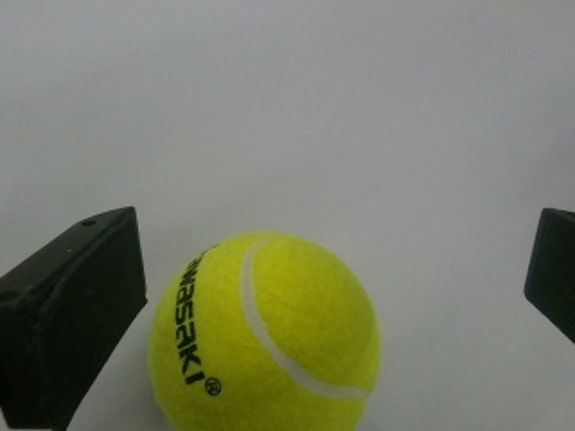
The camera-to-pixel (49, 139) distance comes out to 6.3 in.
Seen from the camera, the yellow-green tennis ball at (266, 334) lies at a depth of 3.5 in.
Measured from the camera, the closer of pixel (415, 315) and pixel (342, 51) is pixel (415, 315).
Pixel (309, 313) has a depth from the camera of 3.7 in.
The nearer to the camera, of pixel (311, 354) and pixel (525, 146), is pixel (311, 354).
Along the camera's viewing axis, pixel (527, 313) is 7.6 in out.
